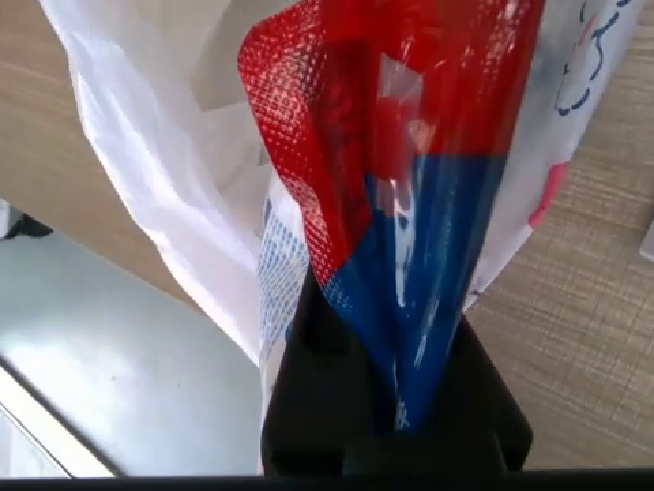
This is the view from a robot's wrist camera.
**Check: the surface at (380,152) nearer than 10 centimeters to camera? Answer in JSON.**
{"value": true}

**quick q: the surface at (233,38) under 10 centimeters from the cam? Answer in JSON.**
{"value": false}

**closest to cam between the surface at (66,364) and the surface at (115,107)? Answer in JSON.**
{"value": "surface at (115,107)"}

